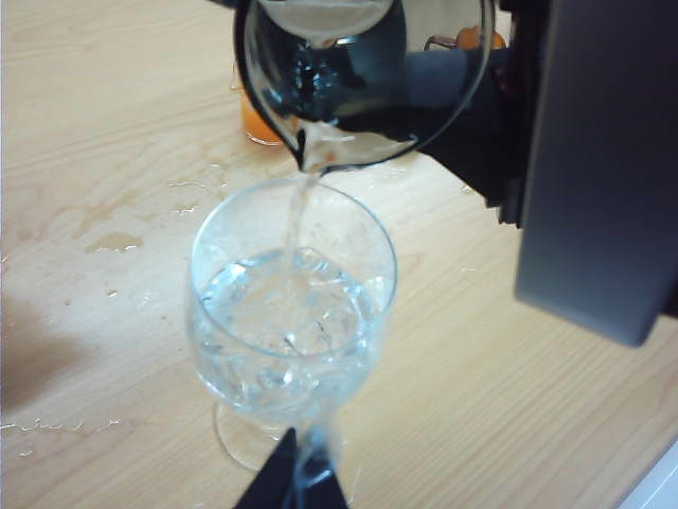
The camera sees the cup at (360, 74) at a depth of 0.12 metres.
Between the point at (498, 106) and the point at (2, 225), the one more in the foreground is the point at (498, 106).
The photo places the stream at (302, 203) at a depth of 0.40 metres.
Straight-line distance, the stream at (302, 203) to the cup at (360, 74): 0.28 metres.
